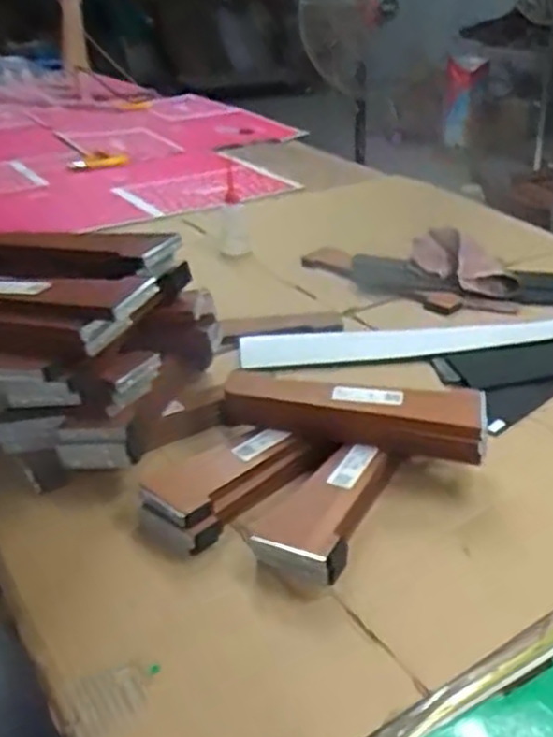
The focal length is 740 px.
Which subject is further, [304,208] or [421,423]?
[304,208]

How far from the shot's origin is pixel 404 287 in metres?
1.252

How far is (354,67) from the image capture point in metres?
2.299

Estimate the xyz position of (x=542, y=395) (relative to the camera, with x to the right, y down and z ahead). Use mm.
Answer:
(354, 35, 958)

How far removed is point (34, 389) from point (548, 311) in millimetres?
772

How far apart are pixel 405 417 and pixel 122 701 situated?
0.394 meters

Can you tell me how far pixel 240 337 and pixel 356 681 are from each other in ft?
2.004

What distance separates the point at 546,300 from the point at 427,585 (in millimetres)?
653

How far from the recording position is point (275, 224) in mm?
1572

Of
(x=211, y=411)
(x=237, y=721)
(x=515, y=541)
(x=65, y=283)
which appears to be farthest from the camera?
(x=211, y=411)

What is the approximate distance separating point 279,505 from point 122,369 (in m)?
0.231

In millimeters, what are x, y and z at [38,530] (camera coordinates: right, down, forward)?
(-251, 174, 813)

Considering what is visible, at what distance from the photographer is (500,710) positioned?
0.578 meters

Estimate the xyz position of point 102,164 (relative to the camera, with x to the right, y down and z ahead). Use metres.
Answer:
(-0.434, -0.515, 1.971)

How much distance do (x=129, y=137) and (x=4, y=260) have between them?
1.472 m

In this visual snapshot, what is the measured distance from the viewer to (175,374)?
976mm

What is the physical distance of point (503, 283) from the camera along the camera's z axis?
1219 millimetres

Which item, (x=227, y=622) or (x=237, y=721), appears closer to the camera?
(x=237, y=721)

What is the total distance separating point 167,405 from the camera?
935mm

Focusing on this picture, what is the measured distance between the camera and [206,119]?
2.561 m

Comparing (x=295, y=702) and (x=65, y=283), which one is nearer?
(x=295, y=702)

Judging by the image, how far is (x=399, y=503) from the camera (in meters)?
0.809

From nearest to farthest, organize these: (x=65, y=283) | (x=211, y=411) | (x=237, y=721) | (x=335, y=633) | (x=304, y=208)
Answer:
(x=237, y=721) → (x=335, y=633) → (x=65, y=283) → (x=211, y=411) → (x=304, y=208)
